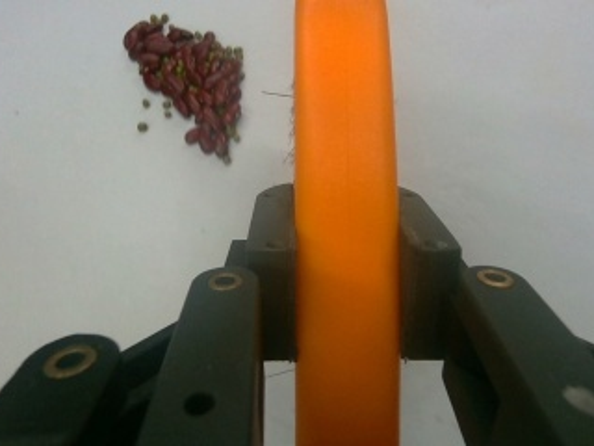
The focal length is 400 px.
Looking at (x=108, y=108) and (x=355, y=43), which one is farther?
(x=108, y=108)

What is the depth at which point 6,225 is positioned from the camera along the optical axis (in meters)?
0.225

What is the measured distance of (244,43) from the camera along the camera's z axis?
25.0 centimetres

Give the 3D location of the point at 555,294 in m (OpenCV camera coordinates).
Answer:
(0.111, 0.031, 0.170)

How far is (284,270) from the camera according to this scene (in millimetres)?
72

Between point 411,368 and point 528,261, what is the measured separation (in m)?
0.071

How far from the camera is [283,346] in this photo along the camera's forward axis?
7.5cm

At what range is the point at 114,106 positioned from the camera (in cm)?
24.7

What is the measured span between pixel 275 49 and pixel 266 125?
5.6cm

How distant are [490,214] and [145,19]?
0.818ft

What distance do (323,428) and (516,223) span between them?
0.496ft

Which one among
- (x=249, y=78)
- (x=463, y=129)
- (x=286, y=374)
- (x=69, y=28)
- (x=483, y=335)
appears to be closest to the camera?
(x=483, y=335)

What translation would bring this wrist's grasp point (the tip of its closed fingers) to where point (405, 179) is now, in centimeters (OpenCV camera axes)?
(4.3, -2.8, 8.8)

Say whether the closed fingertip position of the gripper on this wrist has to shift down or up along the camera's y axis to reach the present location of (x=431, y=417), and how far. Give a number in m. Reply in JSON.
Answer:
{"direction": "down", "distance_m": 0.071}

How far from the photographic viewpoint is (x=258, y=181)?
21.2 cm

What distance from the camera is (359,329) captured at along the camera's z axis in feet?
0.249

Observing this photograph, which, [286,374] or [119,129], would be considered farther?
[119,129]

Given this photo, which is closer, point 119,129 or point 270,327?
point 270,327

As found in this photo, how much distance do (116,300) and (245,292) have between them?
155 millimetres

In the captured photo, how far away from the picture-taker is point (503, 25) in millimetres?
228

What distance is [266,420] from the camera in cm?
16.8

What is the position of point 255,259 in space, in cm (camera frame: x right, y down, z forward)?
(-0.8, 0.7, 7.3)

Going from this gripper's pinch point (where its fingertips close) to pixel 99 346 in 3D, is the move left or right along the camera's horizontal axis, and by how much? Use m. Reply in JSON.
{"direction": "left", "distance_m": 0.041}

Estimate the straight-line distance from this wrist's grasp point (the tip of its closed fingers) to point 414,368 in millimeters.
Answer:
86

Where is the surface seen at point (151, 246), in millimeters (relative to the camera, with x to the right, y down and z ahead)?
(-74, 12, 207)

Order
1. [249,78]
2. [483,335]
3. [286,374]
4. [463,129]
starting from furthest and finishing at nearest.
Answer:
[249,78]
[463,129]
[286,374]
[483,335]
